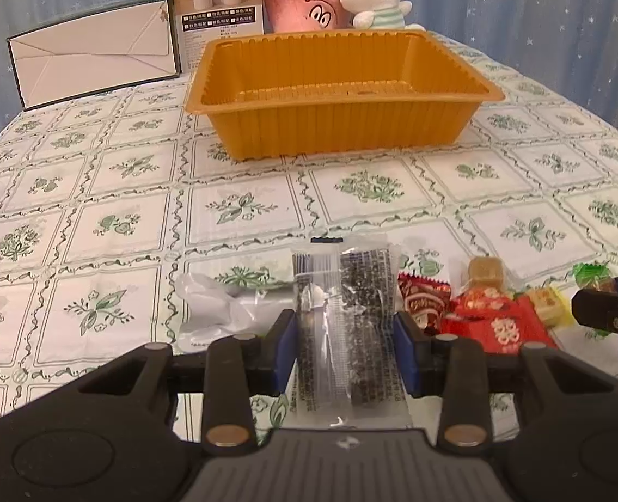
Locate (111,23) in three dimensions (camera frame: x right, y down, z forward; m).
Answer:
(-0.291, -0.314, 0.463)

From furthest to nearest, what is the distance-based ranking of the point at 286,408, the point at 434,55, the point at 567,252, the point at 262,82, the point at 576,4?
the point at 576,4
the point at 262,82
the point at 434,55
the point at 567,252
the point at 286,408

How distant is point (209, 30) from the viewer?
525 mm

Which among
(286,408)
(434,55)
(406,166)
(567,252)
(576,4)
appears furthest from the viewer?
(576,4)

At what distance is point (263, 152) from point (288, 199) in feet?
0.204

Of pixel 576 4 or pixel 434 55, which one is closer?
pixel 434 55

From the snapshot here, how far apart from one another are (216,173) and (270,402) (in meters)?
0.216

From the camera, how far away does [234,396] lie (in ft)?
0.250

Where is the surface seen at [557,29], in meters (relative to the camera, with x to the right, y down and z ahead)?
(0.576, -0.517, 0.718)

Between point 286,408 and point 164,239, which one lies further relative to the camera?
point 164,239

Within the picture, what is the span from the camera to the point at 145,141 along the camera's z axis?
387mm

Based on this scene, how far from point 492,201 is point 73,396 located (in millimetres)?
305

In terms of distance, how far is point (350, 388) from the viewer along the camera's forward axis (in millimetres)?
140

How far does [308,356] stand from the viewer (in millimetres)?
144

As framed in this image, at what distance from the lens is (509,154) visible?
351mm

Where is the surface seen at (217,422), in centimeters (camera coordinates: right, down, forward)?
(-1.7, 3.1, 6.8)

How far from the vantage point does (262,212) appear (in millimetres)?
298

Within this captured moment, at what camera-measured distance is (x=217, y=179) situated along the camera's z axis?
333mm

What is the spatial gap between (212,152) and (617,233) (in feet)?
1.196

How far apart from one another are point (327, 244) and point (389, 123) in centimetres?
20.3

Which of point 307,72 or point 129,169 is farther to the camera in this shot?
point 307,72

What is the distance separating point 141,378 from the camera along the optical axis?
3.20 inches

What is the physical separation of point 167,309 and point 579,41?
1058 millimetres
